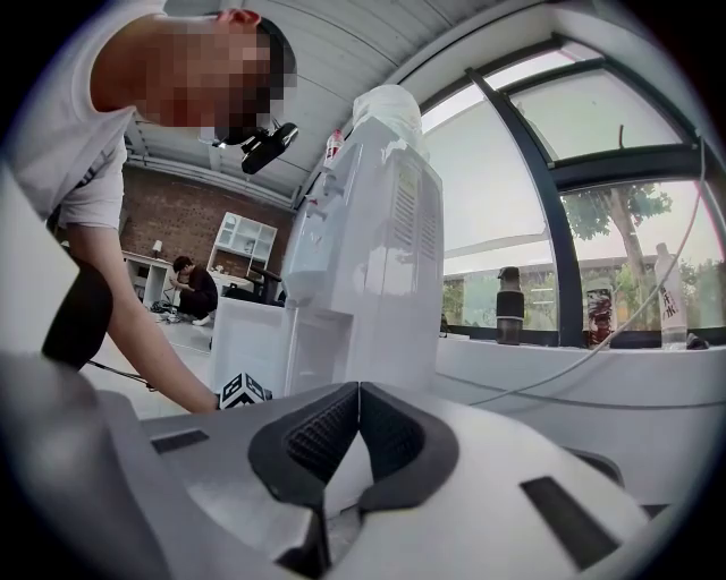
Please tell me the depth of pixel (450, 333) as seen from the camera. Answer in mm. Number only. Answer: 627
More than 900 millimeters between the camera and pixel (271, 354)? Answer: No.
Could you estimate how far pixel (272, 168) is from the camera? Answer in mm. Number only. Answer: 2575
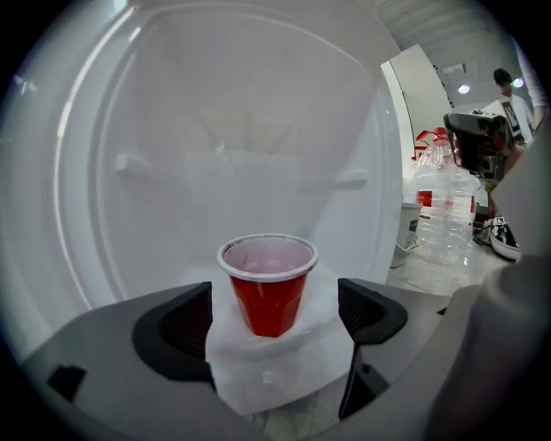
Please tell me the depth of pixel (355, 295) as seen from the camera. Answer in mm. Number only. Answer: 69
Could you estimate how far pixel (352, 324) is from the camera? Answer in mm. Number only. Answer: 70
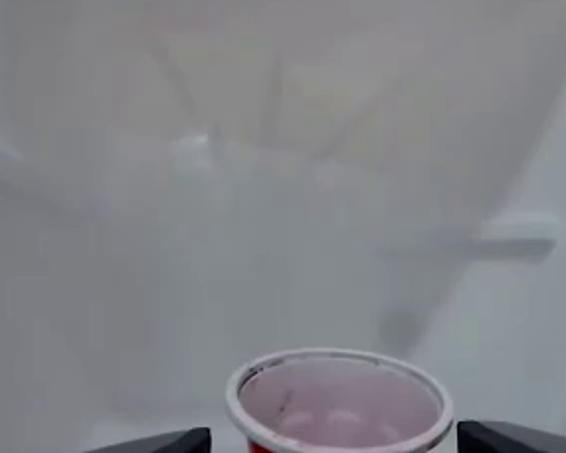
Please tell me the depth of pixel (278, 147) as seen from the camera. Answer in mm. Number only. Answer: 386
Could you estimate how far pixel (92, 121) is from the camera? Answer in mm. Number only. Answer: 384
